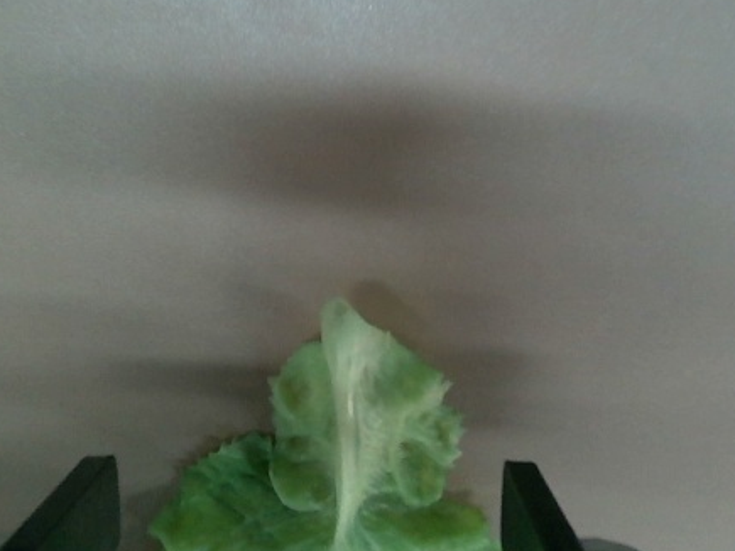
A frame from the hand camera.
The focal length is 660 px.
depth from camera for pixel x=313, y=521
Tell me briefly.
About 21.9 cm.
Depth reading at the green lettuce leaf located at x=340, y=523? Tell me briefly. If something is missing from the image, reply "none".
Maybe 20.8 cm.
